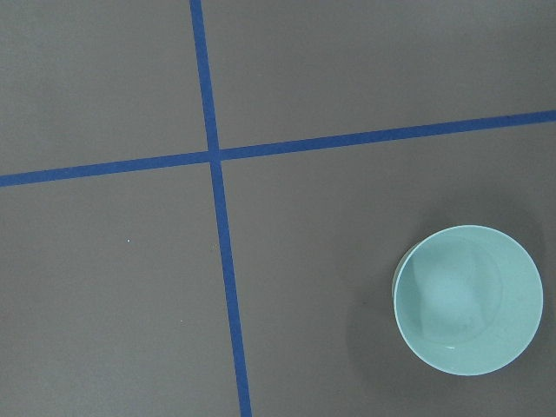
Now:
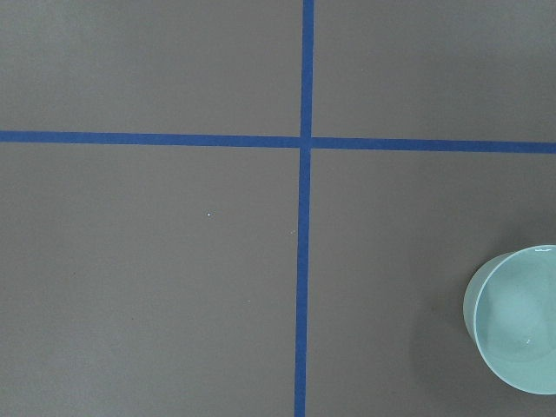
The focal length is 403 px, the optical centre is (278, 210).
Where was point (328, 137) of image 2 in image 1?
[237, 147]
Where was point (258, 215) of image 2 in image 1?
[177, 234]
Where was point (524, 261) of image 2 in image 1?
[447, 242]
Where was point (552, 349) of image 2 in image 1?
[486, 326]
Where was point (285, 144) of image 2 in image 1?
[194, 160]
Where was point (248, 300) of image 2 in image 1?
[179, 320]
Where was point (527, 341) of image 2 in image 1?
[462, 322]
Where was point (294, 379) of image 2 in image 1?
[237, 392]
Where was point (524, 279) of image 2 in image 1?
[449, 260]
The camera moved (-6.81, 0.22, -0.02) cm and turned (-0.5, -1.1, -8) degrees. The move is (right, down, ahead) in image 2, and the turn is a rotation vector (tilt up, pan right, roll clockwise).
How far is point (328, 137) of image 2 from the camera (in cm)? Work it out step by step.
Match in image 1: (237, 147)
Lens distortion: small
Corrected for the turn = (237, 147) rotated by (0.5, 1.1, 8) degrees = (254, 139)
Parallax in x = 254 − 328 = -74 px
Pixels from centre = 254 − 278 = -24 px
Depth = (focal length × move right − pixels from centre × move ahead) / parallax = (403 × (-6.81) − (-24) × (-0.02)) / (-74) = (-2744.43 − 0.48) / (-74) = -2744.91 / (-74) = 37.1 cm
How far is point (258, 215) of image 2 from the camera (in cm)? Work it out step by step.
Match in image 1: (177, 234)
Lens distortion: small
Corrected for the turn = (177, 234) rotated by (0.5, 1.1, 8) degrees = (183, 217)
Parallax in x = 183 − 258 = -75 px
Pixels from centre = 183 − 278 = -95 px
Depth = (focal length × move right − pixels from centre × move ahead) / parallax = (403 × (-6.81) − (-95) × (-0.02)) / (-75) = (-2744.43 − 1.9) / (-75) = -2746.33 / (-75) = 36.6 cm
